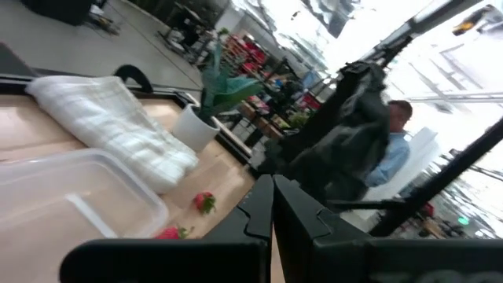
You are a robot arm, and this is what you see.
- would the strawberry located at [205, 200] be more than 1.5 cm across
Return a boolean.
- True
- What's the distance to the strawberry located at [205, 200] from the camera position? No need to be exact. Reply in plain English.
- Looks like 45 cm.
